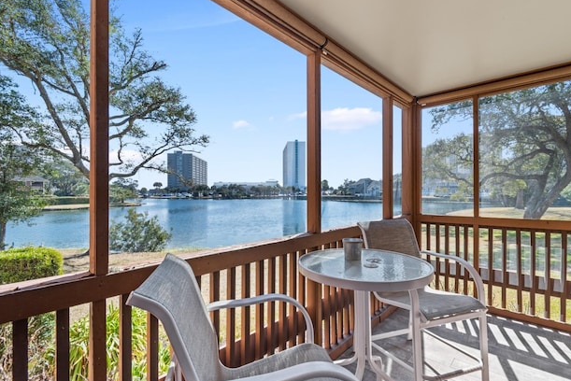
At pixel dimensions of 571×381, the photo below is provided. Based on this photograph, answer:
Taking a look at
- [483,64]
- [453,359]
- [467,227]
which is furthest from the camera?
[467,227]

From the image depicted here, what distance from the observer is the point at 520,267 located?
2.90 m

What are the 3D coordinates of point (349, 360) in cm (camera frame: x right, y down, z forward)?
(40, 105, 171)

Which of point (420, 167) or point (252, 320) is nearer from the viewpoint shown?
point (252, 320)

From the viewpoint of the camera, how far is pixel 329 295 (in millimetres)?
2272

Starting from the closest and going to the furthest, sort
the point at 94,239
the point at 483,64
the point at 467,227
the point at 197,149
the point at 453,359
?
1. the point at 94,239
2. the point at 197,149
3. the point at 453,359
4. the point at 483,64
5. the point at 467,227

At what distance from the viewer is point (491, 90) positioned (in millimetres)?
3013

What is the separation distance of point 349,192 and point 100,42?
2.18 metres

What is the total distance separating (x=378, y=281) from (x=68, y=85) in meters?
1.60

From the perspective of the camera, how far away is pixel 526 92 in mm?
2900

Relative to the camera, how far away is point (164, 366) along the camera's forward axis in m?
1.72

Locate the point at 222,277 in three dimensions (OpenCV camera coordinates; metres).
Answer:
(-0.41, 0.57, 1.80)

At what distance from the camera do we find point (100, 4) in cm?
113

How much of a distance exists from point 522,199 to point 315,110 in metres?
2.52

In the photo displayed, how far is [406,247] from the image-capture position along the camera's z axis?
93.1 inches

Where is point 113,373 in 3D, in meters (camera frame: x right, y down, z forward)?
(-0.99, 1.06, 1.59)

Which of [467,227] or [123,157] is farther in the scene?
[467,227]

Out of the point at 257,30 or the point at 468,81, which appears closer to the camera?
the point at 257,30

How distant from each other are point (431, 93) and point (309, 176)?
7.58 feet

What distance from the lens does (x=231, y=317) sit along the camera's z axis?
1.59 meters

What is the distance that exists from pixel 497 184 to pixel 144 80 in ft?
11.6

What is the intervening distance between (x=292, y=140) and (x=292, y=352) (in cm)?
157

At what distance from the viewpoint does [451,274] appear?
3.30 metres
